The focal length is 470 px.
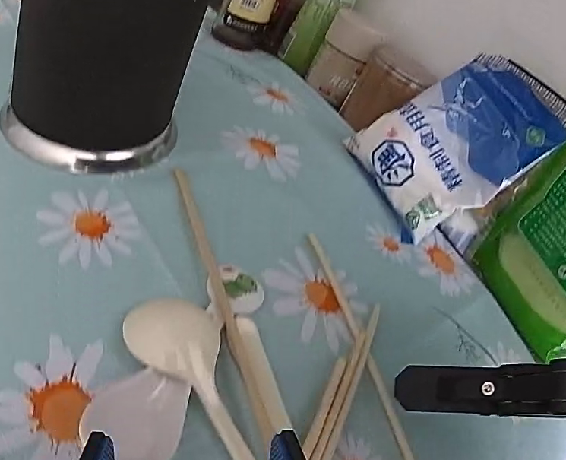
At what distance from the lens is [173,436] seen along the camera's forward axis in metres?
0.16

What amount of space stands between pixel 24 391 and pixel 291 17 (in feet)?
1.49

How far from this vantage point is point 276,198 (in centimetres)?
31.4

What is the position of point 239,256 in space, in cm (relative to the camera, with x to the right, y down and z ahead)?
(-2.4, 1.5, 26.3)

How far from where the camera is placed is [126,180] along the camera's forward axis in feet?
0.88

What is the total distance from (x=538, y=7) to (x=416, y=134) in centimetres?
17.7

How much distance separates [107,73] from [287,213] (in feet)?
0.47

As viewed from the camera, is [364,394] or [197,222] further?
[197,222]

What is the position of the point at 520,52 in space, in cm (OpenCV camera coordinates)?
(21.6, -16.7, 36.2)

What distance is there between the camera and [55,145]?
25.2 cm

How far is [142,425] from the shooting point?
0.16 m

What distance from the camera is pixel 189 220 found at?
0.27 m

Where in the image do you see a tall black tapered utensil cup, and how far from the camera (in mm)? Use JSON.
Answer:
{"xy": [110, 25], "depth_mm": 208}

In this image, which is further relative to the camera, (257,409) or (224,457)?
(257,409)

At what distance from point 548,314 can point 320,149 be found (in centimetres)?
22.7

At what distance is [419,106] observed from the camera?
0.37 metres

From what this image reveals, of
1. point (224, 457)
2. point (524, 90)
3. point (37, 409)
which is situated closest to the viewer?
point (37, 409)

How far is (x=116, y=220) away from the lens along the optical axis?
0.24m
